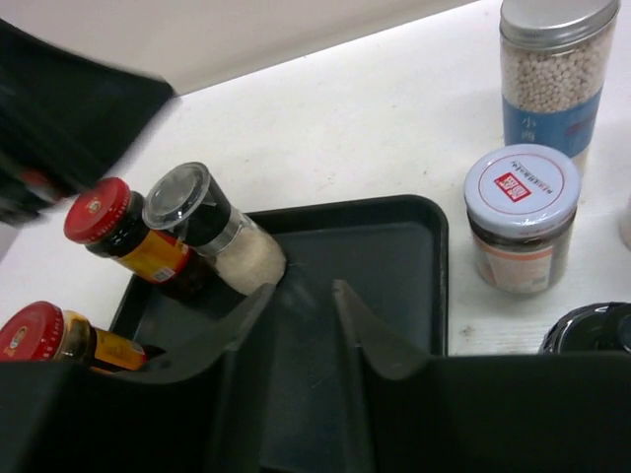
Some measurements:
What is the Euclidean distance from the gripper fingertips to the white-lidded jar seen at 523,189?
About 0.149 m.

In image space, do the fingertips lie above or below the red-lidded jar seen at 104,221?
The fingertips appear below the red-lidded jar seen at 104,221 in the 2D image.

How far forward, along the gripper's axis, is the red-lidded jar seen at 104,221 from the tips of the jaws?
That'd be 0.133 m.

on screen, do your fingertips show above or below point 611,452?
In the frame, the fingertips are above point 611,452.

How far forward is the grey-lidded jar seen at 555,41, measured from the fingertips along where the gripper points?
The grey-lidded jar seen at 555,41: 0.135 m.

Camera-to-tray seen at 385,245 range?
About 0.349 m.

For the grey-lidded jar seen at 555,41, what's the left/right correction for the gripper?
Around 0.136 m to the right.

